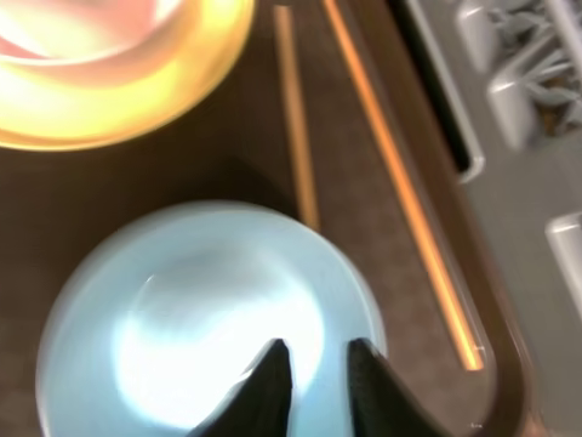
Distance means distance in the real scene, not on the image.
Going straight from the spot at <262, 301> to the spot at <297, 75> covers 12.7 cm.
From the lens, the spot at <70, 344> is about 17.2 cm away.
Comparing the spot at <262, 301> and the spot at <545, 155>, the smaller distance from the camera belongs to the spot at <545, 155>.
